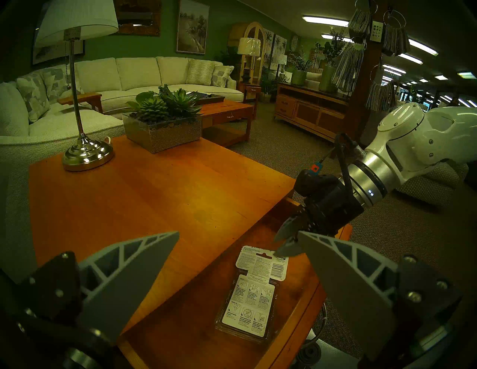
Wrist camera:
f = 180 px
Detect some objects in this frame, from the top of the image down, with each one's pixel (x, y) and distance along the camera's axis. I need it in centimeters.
1. framed picture: [192, 23], 282.7 cm
2. wooden arched cabinet: [254, 30], 357.8 cm
3. framed picture: [268, 37], 431.3 cm
4. framed picture: [279, 47], 479.7 cm
5. patterned throw pillow: [200, 72], 289.1 cm
6. patterned throw pillow: [221, 74], 293.2 cm
7. gray tassel decoration: [344, 77], 176.5 cm
8. green plant pot: [298, 78], 287.1 cm
9. green plant pot: [326, 85], 242.8 cm
10. gray tassel decoration: [382, 98], 161.9 cm
11. dark tray: [205, 99], 187.8 cm
12. wooden coffee table: [94, 99], 135.3 cm
13. wooden tv stand: [322, 114], 249.4 cm
14. wooden coffee table: [213, 115], 164.4 cm
15. succulent planter: [155, 138], 52.1 cm
16. wooden coffee table: [220, 201], 39.1 cm

